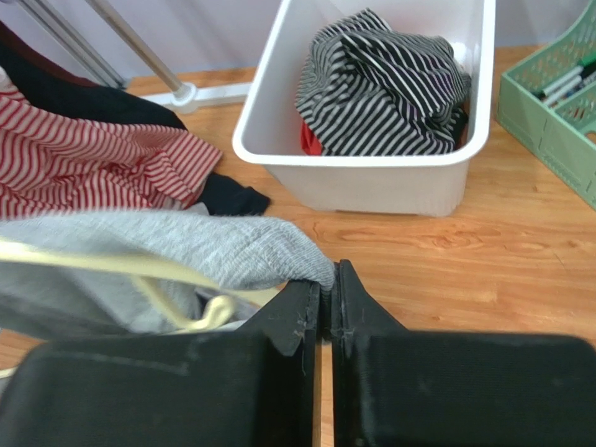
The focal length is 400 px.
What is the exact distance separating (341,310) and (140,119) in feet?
1.918

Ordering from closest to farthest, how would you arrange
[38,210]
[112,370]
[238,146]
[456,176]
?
[112,370], [456,176], [238,146], [38,210]

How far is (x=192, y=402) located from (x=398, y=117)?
42.4cm

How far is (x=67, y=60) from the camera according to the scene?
881 mm

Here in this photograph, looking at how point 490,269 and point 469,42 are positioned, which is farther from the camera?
point 469,42

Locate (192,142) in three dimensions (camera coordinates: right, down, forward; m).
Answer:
(-0.172, -0.134, 0.675)

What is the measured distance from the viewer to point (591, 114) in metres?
0.486

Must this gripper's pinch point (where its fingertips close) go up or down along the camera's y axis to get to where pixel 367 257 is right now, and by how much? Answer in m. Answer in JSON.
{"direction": "down", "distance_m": 0.029}

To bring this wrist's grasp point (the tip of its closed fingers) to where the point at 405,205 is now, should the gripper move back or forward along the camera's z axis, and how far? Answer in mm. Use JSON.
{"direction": "forward", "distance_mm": 339}

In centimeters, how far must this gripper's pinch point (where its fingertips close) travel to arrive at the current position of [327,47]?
35.1

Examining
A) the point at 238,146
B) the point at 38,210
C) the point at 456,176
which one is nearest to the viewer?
the point at 456,176

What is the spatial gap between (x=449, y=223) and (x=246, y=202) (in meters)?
0.297

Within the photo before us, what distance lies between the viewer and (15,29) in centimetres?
80.2

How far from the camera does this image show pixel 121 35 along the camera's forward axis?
654mm

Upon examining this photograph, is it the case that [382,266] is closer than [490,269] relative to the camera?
No

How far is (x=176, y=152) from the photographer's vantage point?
658mm

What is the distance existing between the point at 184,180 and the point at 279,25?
0.278 m

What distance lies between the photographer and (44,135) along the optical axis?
1.553 ft

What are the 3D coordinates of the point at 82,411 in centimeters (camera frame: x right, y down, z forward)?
(-1.7, 1.5, 3.2)

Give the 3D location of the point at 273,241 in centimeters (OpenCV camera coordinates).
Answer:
(-0.7, 0.6, 12.5)

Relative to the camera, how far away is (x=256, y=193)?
617mm

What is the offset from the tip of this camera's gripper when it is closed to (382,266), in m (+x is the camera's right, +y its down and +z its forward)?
(0.099, 0.040, 0.369)

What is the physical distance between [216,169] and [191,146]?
5.6 cm

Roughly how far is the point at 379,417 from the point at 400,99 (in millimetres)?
439

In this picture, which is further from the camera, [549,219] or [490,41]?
[549,219]

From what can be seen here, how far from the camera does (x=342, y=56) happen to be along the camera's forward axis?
1.374 ft

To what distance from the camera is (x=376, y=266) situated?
0.521 metres
